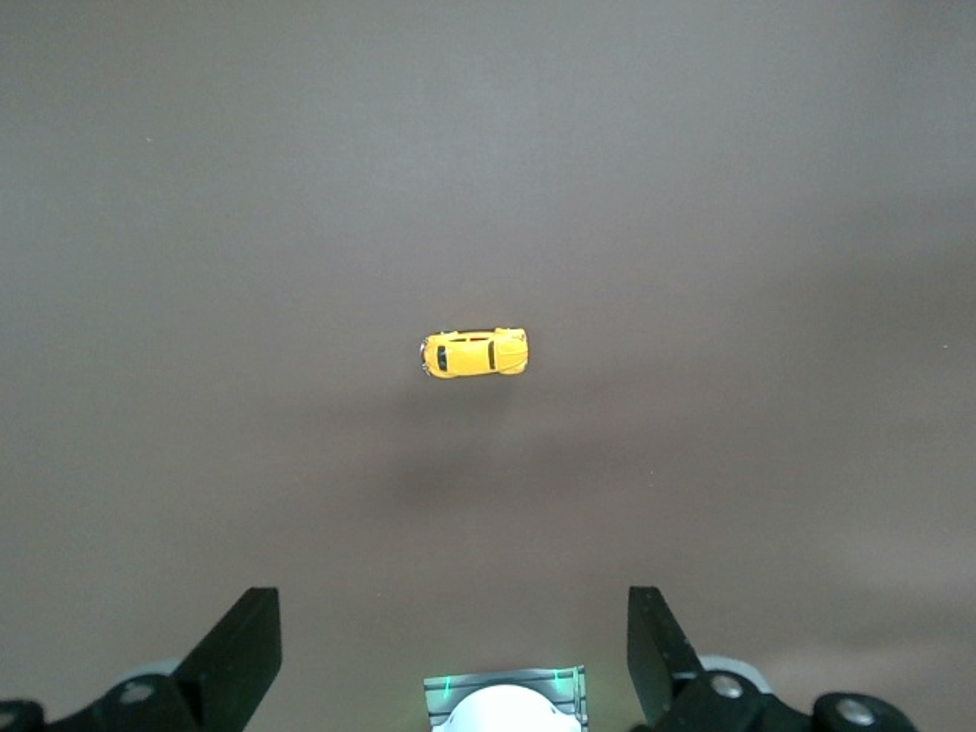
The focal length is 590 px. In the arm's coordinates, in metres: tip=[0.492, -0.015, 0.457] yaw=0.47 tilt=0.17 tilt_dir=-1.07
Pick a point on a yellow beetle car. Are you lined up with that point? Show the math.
Yellow beetle car: at (452, 354)
Where the gripper would land: (480, 318)
Offset right in the picture: about -0.028 m
Offset up in the picture: about -0.029 m
Picture right, in the arm's axes = (cos(yaw), sin(yaw)) = (cos(0.47), sin(0.47)) = (0.892, 0.453)
Picture up, in the arm's axes = (-sin(yaw), cos(yaw)) = (-0.453, 0.892)
Move = offset right * picture right + offset up * picture up = -0.028 * (0.892, 0.453) + (-0.029) * (-0.453, 0.892) = (-0.012, -0.039) m
New position = tip + move = (0.492, -0.015) + (-0.012, -0.039) = (0.480, -0.054) m
Distance to move = sqrt((-0.012)^2 + (-0.039)^2) = 0.041 m
Lined up (within 0.02 m)? 0.041 >= 0.02, so no
